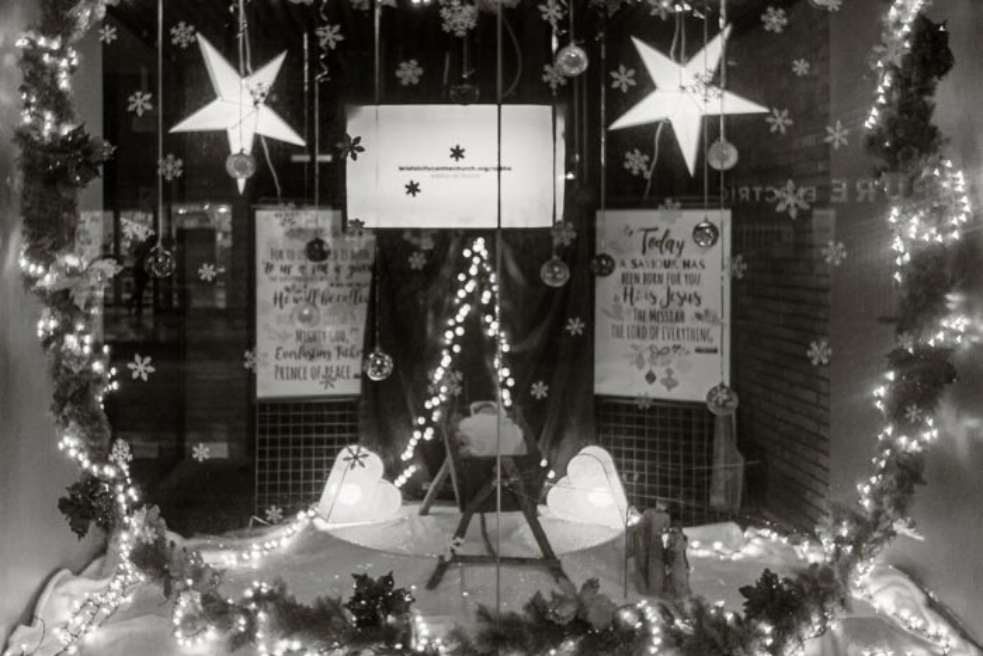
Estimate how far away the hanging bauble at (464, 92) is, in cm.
409.8
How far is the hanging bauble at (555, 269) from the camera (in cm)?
420.3
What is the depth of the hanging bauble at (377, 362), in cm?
421.9
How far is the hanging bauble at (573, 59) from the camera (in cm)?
410.9
